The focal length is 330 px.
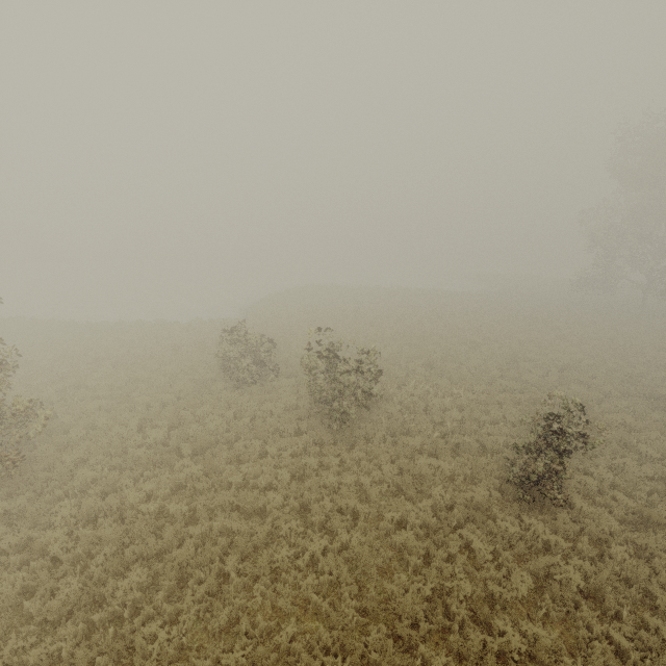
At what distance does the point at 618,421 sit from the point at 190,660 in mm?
16637

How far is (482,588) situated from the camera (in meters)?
7.61

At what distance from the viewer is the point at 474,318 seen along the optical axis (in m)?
28.2

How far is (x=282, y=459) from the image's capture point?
37.3 ft

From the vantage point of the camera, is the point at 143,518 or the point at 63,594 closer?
the point at 63,594

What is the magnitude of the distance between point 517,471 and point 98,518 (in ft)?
40.7

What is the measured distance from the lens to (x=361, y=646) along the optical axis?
6.39m

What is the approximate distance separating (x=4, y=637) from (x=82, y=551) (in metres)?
1.74

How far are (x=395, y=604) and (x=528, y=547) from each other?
164 inches

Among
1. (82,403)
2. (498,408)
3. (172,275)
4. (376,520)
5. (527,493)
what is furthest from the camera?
(172,275)

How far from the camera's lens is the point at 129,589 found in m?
7.29

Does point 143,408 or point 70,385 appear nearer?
point 143,408

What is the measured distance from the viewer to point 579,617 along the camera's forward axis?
7102 millimetres

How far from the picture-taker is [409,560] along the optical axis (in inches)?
320

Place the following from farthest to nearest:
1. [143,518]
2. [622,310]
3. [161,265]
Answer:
[161,265] → [622,310] → [143,518]

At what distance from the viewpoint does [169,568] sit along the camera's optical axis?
7.64 metres

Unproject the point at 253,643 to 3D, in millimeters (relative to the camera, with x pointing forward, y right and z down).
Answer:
(6191, -1480, 5775)

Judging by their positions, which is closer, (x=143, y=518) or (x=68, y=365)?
(x=143, y=518)

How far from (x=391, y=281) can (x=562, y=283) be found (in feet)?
80.7

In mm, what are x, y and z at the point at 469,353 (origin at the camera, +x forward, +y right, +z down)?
(20734, 8521, 1264)

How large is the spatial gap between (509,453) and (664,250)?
31.6 m
